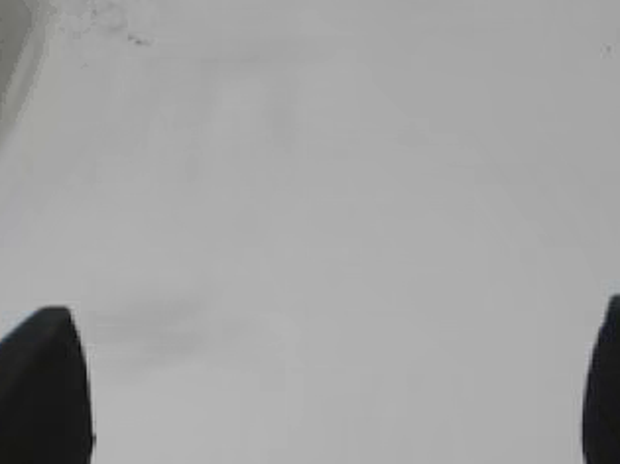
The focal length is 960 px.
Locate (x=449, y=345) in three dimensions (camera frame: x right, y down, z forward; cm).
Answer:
(4.9, 4.0, 34.0)

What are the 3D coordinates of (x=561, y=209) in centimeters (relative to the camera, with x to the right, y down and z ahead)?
(9.8, -0.9, 37.1)

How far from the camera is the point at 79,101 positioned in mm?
416

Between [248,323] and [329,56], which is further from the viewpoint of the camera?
[329,56]

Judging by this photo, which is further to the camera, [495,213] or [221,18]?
[221,18]

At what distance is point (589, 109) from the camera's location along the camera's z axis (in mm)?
399

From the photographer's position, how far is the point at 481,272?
356 mm

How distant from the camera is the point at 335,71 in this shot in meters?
0.419

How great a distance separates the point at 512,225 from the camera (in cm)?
36.7

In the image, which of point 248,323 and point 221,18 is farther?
point 221,18

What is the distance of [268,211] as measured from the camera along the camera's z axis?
1.237ft

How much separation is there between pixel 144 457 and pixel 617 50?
0.262m

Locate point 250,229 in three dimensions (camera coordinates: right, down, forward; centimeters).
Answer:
(-2.3, -0.1, 37.3)

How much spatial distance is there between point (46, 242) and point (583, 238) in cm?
20.4

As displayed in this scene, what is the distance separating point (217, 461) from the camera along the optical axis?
1.050 feet

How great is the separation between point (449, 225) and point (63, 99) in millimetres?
175

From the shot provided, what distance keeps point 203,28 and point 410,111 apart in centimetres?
10.6

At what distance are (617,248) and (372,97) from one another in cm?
12.0

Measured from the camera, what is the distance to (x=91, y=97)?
0.417 m

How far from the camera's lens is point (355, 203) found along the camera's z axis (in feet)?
1.237

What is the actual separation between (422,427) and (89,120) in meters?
0.192
